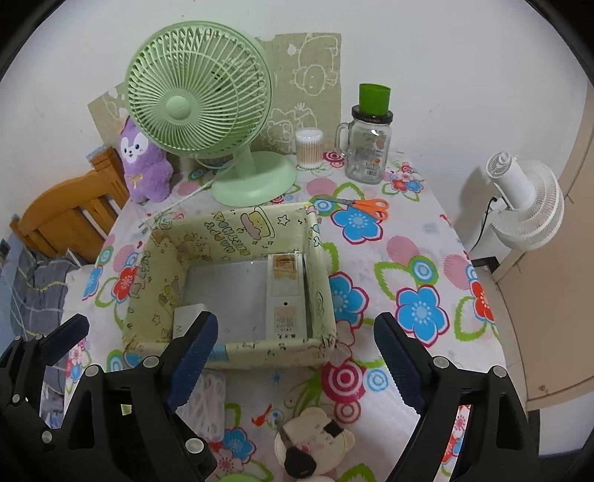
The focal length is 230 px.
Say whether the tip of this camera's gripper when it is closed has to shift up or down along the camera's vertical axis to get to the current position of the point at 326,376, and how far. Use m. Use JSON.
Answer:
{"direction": "down", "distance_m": 0.098}

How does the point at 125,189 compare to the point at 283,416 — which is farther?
the point at 125,189

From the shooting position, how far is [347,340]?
24.7 centimetres

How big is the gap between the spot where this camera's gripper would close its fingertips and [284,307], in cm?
12.2

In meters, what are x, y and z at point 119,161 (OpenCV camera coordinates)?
(-0.461, -0.243, 0.432)

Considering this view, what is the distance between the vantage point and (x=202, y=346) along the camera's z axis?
94mm

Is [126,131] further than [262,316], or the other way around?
[126,131]

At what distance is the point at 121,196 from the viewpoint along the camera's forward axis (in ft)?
1.591

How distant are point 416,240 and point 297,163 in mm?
287

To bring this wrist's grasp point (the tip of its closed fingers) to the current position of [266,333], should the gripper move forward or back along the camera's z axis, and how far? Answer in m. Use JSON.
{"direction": "forward", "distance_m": 0.102}

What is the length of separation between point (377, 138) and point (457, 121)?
334 mm

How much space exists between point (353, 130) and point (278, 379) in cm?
38.7

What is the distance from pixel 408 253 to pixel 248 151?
0.321 m

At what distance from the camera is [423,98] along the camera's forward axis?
1.239 feet

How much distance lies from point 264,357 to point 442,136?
0.637 m

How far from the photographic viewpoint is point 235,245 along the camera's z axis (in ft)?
0.918

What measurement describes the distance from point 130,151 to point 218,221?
33.4cm

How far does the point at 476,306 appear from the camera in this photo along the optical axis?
0.246 metres

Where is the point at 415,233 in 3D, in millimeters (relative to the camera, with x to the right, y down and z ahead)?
(193, -33, 331)

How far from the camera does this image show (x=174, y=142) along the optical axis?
25.8 cm

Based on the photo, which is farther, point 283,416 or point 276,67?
point 276,67

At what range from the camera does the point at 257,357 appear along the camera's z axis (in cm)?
16.5

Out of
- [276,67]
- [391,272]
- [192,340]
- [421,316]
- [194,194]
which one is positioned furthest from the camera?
[194,194]

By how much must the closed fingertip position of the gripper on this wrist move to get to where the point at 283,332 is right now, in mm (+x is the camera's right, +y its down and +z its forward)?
(-13, 46, 103)

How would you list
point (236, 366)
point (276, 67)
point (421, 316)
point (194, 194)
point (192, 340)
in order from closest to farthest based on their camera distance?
point (192, 340)
point (236, 366)
point (421, 316)
point (276, 67)
point (194, 194)

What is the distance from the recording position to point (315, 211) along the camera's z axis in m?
0.237

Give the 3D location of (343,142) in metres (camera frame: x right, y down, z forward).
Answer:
(0.112, -0.262, 0.482)
